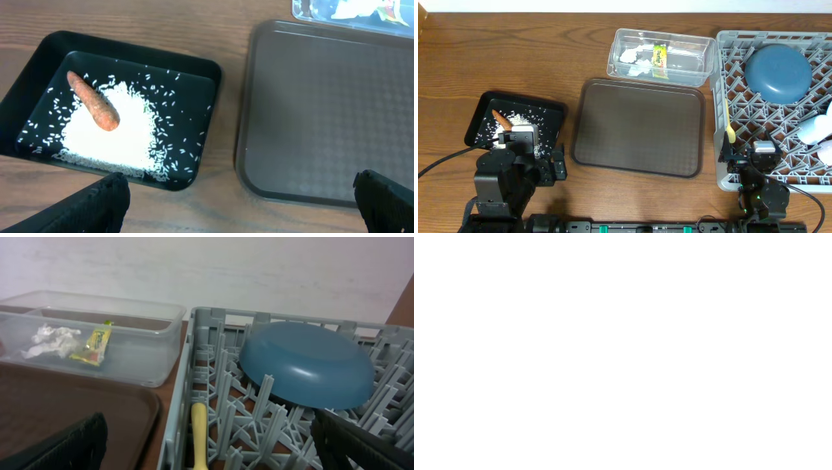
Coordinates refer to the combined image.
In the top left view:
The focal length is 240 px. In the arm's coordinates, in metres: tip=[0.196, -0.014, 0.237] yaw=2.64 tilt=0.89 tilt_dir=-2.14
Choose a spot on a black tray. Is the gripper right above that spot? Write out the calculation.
Black tray: at (134, 49)
Going straight down, the gripper lands at: (222, 202)
Error right in the picture ≈ -0.143 m
Error up in the picture ≈ 0.210 m
Picture right, in the arm's axes = (cos(yaw), sin(yaw)) = (cos(2.64), sin(2.64)) = (-0.877, 0.481)
Picture up, in the arm's axes = (-sin(yaw), cos(yaw)) = (-0.481, -0.877)
Move = error right × picture right + error up × picture up = -0.143 × (-0.877, 0.481) + 0.210 × (-0.481, -0.877) = (0.024, -0.253) m
New position = tip + move = (0.196, -0.014) + (0.024, -0.253) = (0.220, -0.267) m
Length of the move = √(0.024² + (-0.253)²) = 0.254 m
Lined up (within 0.02 m)? 0.254 ≥ 0.02, so no
